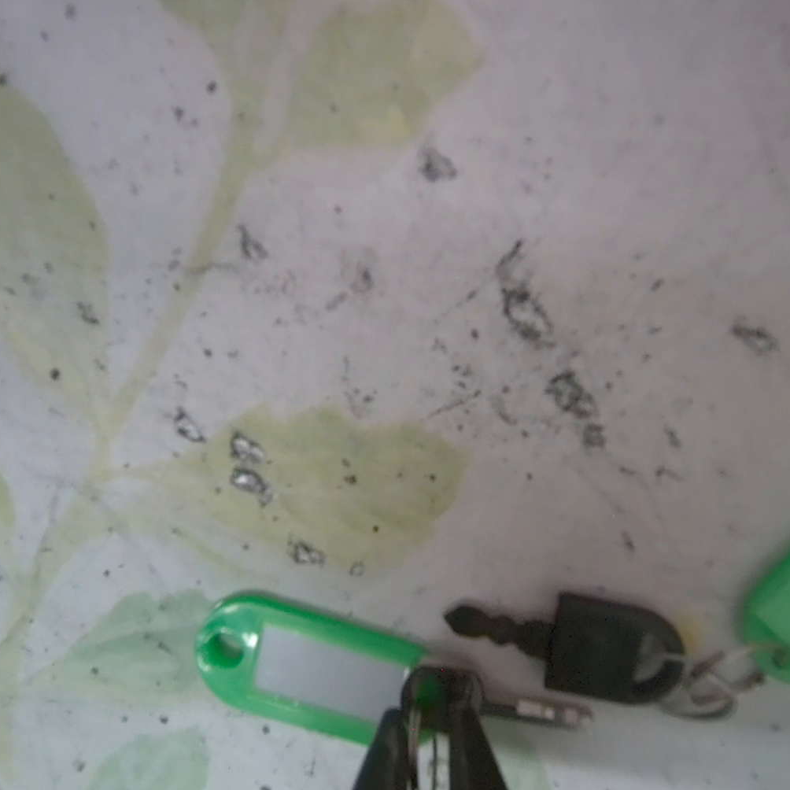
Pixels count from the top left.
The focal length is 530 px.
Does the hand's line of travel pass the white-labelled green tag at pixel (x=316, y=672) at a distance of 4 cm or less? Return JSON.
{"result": true}
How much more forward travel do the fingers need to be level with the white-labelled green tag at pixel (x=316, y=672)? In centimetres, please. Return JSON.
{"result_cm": 0.8}
